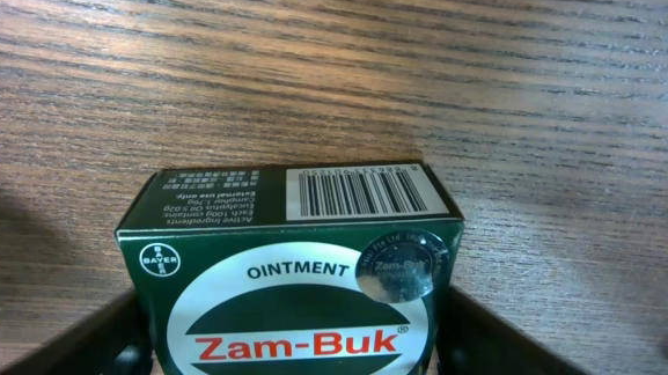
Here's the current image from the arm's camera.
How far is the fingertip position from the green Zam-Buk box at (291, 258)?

I estimate 30 mm.

